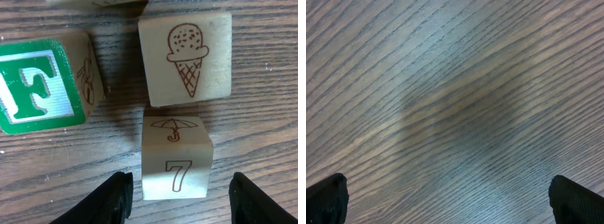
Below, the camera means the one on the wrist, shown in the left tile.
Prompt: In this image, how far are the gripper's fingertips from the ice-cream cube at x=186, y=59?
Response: 0.059 metres in a straight line.

